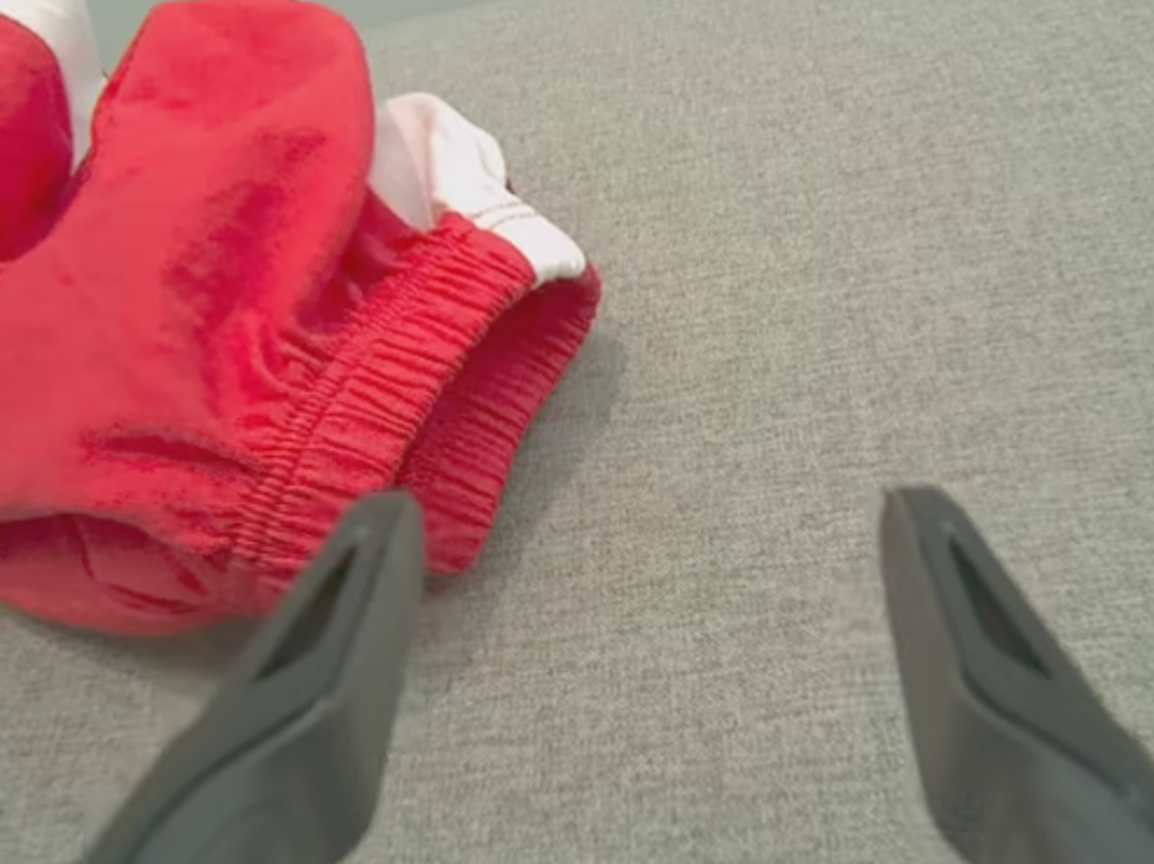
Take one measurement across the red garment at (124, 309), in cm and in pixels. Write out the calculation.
Physical size ≈ 12.2 cm
Edges: (50, 617), (198, 2)
Apparent size = √((198 - 50)² + (617 - 2)²) = 633 px
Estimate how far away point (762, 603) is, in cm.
19.6
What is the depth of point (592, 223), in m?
0.284
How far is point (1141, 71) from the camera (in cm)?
28.3
